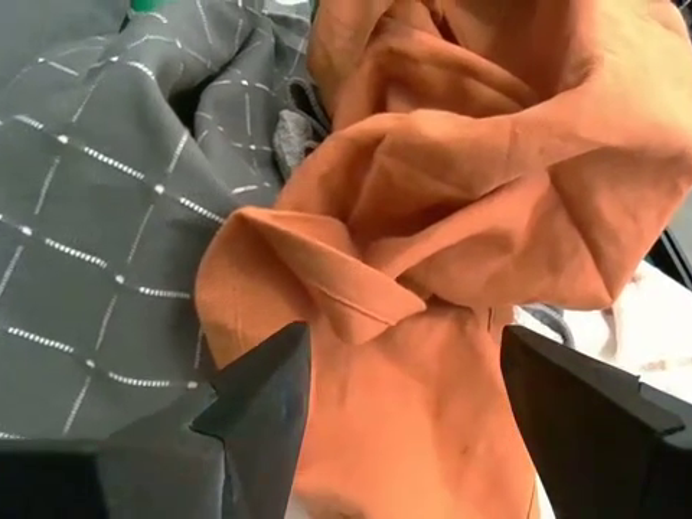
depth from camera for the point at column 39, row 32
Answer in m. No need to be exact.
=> 0.25 m.
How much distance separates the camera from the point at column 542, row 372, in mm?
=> 84 mm.
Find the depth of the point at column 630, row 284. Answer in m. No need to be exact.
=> 0.29 m or so.
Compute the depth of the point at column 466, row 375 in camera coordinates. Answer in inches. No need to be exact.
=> About 8 in from the camera.
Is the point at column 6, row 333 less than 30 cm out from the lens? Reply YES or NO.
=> YES
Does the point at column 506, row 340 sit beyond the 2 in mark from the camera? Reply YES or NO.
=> YES
